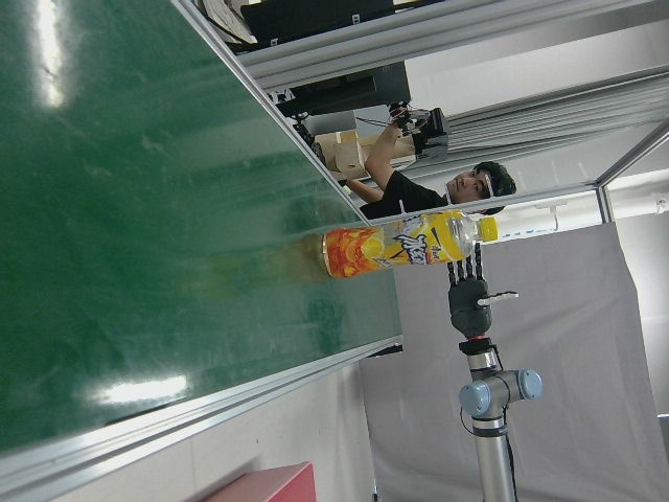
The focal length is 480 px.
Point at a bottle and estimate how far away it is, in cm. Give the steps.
Location: (437, 237)
Edges: (406, 219), (413, 263)
Span in pixels = √((413 - 406)² + (263 - 219)²) = 45 px
Actual span ≈ 6.2 cm
Depth = focal length · actual span / span in pixels = 480 · 6.2 / 45 = 66.1 cm
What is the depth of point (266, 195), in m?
0.450
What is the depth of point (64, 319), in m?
0.183
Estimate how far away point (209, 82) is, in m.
0.366
